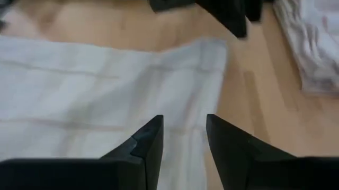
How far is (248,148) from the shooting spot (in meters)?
0.065

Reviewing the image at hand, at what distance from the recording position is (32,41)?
0.256m

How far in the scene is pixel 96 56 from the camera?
0.238 meters

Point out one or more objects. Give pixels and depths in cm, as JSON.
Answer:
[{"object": "cloth", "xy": [79, 89], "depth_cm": 21.1}]

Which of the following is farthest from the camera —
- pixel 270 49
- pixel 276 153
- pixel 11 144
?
pixel 270 49

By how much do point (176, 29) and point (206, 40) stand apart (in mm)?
51

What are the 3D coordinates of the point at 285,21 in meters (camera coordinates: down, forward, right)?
(-0.115, 0.264, 0.182)

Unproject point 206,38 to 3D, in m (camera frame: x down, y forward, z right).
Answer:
(-0.083, 0.253, 0.056)

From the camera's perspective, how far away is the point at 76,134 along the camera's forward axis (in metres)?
0.183

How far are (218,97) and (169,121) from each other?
65 millimetres

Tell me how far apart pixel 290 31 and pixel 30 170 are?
319 mm

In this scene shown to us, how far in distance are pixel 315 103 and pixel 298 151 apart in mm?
66

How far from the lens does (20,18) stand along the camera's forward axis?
28.4 centimetres

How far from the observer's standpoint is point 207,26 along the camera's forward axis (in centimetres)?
26.6

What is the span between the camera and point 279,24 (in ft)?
0.876

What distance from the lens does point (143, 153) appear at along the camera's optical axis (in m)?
0.061

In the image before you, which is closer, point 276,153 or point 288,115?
point 276,153

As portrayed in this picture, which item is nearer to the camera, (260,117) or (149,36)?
(260,117)
